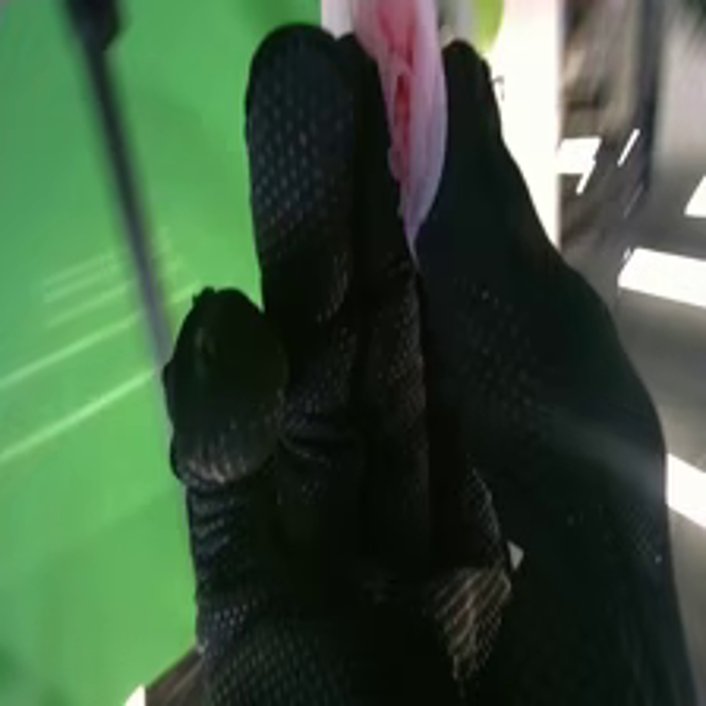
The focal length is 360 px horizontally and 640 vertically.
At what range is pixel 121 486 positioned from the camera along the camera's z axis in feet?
3.354

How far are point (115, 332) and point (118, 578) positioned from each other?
0.423m

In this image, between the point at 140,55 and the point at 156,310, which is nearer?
the point at 156,310

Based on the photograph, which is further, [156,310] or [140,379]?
[140,379]

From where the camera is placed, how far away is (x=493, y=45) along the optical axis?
6.763 ft

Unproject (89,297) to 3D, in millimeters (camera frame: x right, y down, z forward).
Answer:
(-697, -77, 922)

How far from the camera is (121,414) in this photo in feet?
3.275

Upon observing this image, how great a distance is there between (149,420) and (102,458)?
0.127 m

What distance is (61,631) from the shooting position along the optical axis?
98.4 centimetres

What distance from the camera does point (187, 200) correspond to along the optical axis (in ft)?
3.193

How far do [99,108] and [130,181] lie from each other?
32 millimetres

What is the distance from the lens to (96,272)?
0.923 meters

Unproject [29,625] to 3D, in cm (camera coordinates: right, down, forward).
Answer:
(-86.5, 41.0, 93.8)

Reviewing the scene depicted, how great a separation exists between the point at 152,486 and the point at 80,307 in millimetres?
350

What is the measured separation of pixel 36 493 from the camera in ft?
2.975

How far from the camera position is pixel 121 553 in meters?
1.048

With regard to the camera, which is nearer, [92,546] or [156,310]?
[156,310]

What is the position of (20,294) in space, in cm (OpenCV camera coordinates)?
(-80.2, -7.5, 84.3)

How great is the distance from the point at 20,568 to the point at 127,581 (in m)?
0.246

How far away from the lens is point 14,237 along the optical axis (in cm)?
82.5

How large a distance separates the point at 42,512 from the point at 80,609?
200 millimetres
